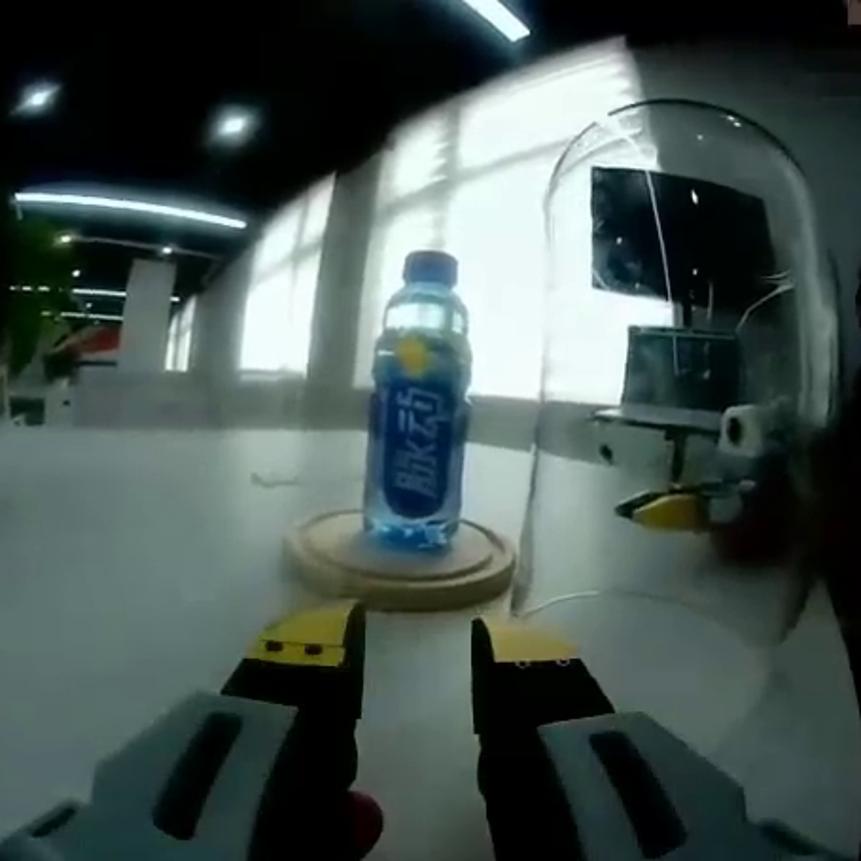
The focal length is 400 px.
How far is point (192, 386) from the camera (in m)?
0.972
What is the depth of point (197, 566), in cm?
23.5
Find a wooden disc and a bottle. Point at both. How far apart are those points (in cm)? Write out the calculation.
Wooden disc: pixel (335, 559), depth ≈ 25.0 cm
Bottle: pixel (422, 354), depth ≈ 25.2 cm
Difference in the image plane ≈ 14.4 cm
Depth difference = 25.2 - 25.0 = 0.2 cm
Total distance = √(difference in the image plane² + depth difference²) = √(14.4² + 0.2²) = 14.4 cm
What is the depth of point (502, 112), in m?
1.534
